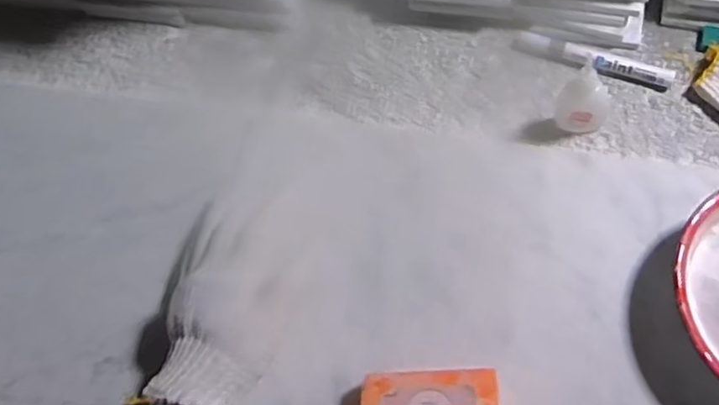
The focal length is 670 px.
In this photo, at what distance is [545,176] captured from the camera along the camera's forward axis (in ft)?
1.804

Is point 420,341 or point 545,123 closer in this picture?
point 420,341

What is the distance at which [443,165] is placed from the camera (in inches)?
22.54

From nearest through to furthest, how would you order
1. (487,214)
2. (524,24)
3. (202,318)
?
1. (202,318)
2. (487,214)
3. (524,24)

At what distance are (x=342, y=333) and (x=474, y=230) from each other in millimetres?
129

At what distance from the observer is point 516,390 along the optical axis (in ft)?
1.595

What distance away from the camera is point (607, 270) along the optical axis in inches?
19.53

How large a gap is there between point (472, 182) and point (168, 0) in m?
0.339

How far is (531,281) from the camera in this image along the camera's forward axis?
51.1cm

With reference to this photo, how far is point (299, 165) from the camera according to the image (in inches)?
22.59

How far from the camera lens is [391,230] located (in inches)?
21.60

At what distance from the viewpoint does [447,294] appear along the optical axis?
1.711 feet

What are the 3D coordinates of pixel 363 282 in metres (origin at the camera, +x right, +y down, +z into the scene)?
(0.006, 0.061, 0.531)

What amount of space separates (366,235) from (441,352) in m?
0.108

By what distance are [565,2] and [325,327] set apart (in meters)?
0.345

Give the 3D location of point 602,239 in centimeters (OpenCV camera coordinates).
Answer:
(19.2, 3.0, 50.8)

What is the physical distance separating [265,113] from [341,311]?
198 mm

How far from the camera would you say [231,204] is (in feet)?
1.802

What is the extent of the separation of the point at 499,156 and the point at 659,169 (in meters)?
0.135

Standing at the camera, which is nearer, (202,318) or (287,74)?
(202,318)

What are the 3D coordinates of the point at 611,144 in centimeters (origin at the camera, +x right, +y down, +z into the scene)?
(22.0, -5.0, 55.6)

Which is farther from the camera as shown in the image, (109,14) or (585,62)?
(109,14)

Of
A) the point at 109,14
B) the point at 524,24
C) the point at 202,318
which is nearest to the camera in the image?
the point at 202,318
